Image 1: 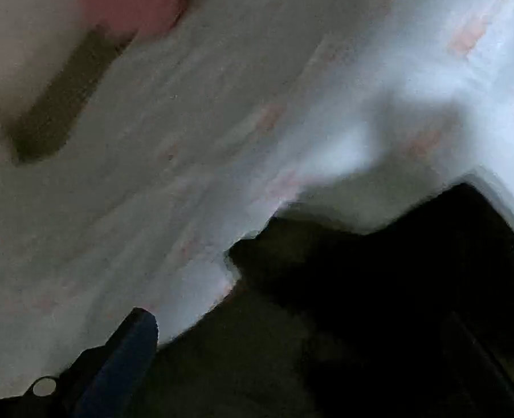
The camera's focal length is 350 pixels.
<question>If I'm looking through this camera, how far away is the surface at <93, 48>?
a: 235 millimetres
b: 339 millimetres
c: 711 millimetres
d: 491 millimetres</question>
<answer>c</answer>
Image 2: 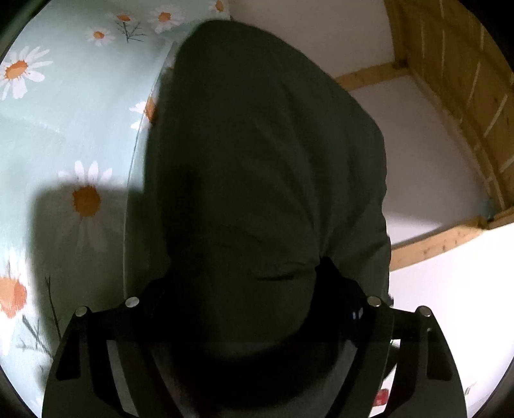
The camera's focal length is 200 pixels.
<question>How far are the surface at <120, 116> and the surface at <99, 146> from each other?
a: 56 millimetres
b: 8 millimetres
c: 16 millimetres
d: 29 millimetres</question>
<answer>d</answer>
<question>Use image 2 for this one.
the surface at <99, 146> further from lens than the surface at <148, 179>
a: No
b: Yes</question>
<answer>a</answer>
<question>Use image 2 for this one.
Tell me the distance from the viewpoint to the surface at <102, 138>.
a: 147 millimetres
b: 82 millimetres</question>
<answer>b</answer>
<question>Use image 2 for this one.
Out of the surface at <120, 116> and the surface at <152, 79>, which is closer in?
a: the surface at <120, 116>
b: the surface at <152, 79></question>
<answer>a</answer>
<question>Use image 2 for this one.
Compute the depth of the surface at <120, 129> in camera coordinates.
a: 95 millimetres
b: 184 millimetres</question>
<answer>a</answer>
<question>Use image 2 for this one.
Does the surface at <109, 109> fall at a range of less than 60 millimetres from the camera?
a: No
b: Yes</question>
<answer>a</answer>
